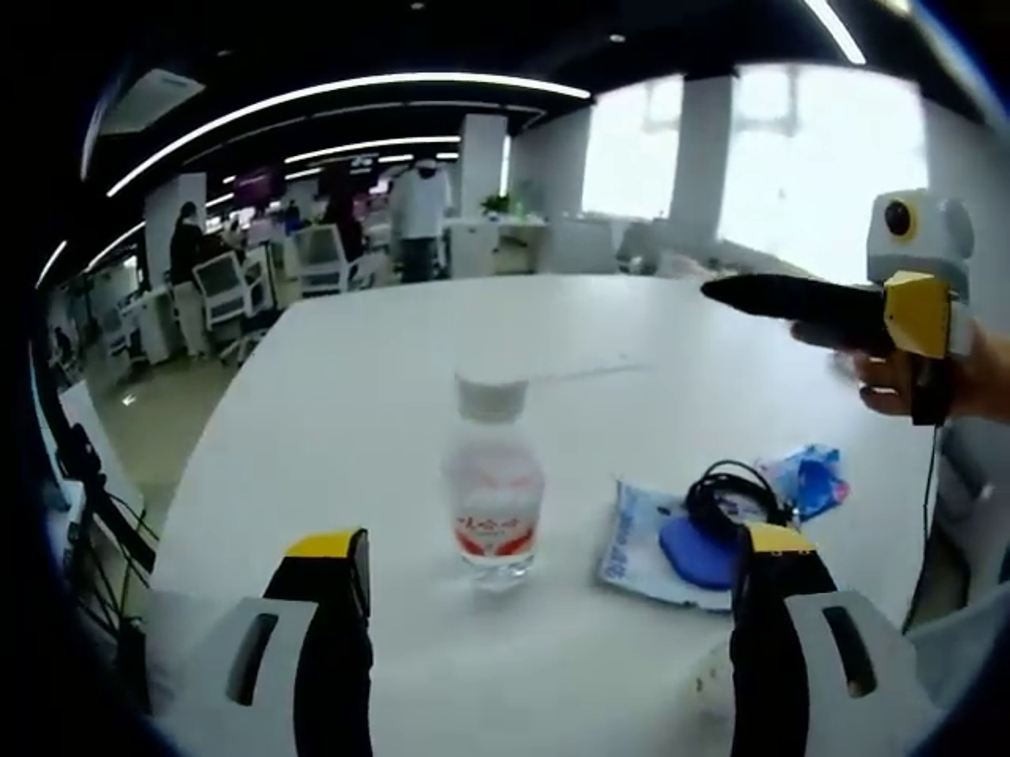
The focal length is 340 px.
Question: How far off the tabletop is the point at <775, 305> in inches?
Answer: 8.7

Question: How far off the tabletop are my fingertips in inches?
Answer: 5.6

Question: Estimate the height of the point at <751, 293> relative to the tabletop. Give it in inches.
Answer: 8.8

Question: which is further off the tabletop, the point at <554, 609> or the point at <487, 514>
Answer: point at <487, 514>

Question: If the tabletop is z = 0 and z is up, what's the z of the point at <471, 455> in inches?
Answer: 5.6

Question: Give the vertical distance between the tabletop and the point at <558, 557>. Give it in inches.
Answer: 0.0

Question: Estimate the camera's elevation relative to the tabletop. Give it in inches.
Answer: 9.9

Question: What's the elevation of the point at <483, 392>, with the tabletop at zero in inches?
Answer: 6.9

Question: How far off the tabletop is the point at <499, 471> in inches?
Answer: 5.2

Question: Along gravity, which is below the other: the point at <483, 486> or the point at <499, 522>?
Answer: point at <499, 522>

